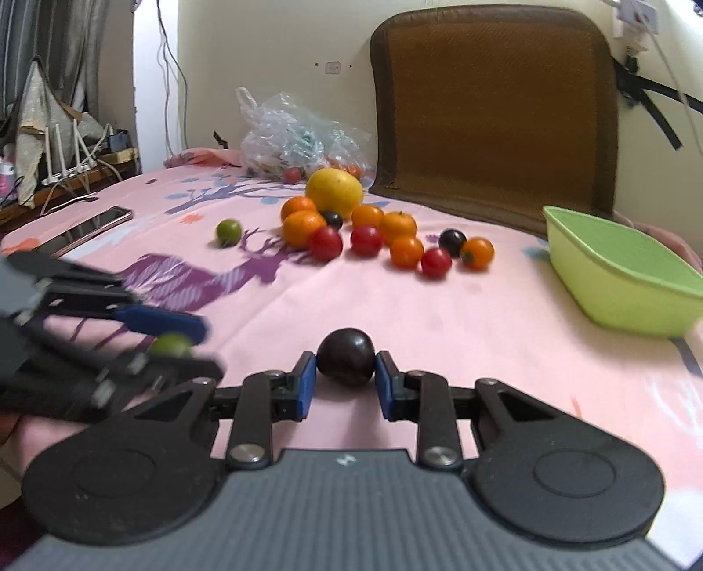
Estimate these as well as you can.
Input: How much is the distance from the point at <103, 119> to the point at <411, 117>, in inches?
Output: 43.8 inches
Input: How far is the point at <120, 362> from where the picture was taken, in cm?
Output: 11.2 centimeters
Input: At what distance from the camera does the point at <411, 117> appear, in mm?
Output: 478 millimeters
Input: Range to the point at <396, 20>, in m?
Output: 0.410 meters
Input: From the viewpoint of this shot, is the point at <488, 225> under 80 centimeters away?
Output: Yes
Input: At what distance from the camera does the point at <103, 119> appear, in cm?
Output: 85.5 centimeters
